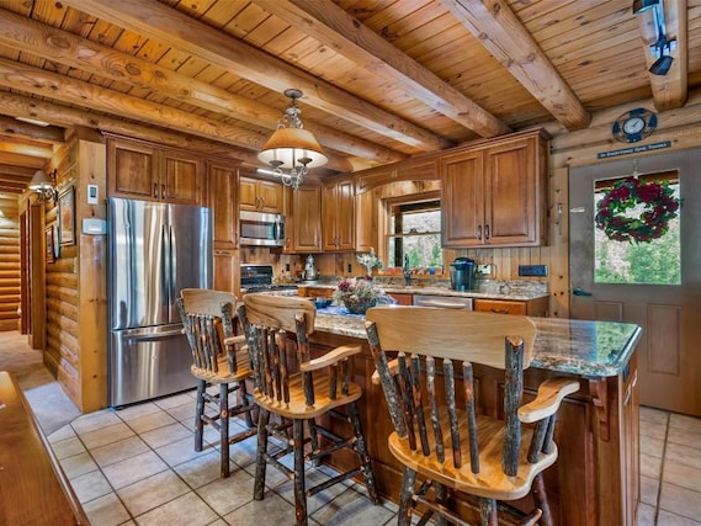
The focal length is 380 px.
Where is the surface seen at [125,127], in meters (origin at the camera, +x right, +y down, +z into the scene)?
(-2.01, -1.21, 3.29)

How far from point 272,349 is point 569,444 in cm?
121

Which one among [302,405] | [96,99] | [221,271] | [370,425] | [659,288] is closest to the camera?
[302,405]

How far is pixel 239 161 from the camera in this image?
4.17 meters

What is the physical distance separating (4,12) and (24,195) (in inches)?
201

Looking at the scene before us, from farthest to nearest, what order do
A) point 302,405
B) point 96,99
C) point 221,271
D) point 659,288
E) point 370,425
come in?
point 221,271 → point 659,288 → point 96,99 → point 370,425 → point 302,405

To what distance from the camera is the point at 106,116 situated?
3.23m

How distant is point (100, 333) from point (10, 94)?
1945 mm

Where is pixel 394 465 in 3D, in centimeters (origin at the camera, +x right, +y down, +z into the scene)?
(22, 101, 190)

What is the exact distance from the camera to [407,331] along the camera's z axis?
1192 mm

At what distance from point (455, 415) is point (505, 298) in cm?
248

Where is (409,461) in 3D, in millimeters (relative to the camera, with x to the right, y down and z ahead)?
(192, 648, 1245)

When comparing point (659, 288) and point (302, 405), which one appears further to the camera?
point (659, 288)

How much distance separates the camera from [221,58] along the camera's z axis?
2.14 m

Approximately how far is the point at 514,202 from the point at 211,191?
303 centimetres

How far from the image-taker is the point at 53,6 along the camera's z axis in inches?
73.1

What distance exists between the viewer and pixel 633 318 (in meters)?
3.31

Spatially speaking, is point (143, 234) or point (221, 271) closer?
point (143, 234)

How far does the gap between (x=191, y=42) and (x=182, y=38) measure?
46 mm

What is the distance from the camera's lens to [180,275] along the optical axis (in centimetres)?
350

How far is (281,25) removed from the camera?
2.08 m

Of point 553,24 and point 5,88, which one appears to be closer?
point 553,24

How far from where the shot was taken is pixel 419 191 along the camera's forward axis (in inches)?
187
